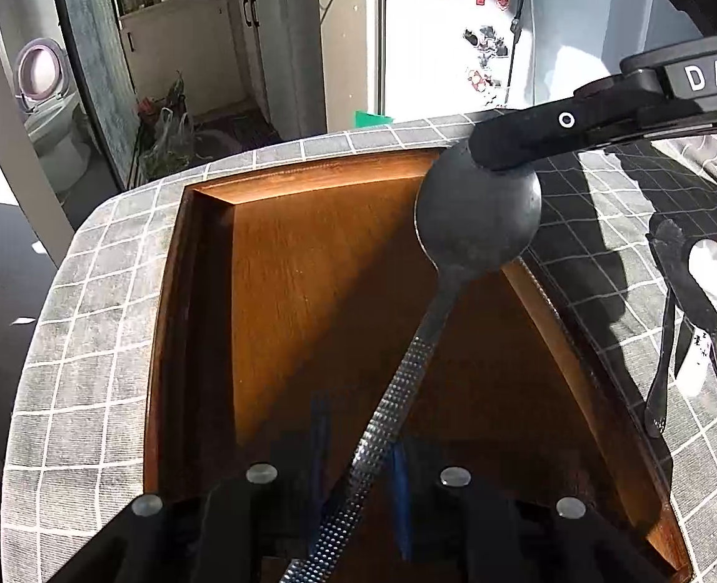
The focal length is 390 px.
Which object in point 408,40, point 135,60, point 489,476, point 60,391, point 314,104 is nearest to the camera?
point 489,476

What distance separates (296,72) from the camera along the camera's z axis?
103.4 centimetres

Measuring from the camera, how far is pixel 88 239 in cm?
24.3

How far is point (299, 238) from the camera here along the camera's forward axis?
0.693ft

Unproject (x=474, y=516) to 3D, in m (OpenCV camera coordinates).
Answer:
(0.023, 0.043, 0.063)

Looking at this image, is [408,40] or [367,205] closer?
[367,205]

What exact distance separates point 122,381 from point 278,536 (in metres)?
0.141

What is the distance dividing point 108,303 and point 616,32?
3.254 feet

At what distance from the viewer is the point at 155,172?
4.516 ft

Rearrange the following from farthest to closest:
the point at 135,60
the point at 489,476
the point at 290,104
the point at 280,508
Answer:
the point at 135,60, the point at 290,104, the point at 489,476, the point at 280,508

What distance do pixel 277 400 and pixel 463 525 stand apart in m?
0.099

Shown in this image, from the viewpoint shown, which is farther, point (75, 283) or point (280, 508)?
point (75, 283)

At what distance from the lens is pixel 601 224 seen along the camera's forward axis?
0.235m

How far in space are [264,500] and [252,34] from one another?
1659mm

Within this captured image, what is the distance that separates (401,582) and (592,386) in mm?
102

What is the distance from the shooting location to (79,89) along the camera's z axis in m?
0.768

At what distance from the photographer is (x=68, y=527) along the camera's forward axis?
0.356 ft

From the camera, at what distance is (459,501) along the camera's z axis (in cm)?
6.8

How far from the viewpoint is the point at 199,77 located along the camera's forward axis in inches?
63.51

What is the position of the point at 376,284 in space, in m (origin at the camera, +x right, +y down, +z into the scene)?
(0.009, -0.004, 0.187)

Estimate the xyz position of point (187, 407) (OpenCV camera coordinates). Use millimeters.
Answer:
(-68, 46, 137)

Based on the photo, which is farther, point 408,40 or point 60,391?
point 408,40

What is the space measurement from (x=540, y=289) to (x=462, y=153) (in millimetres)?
71
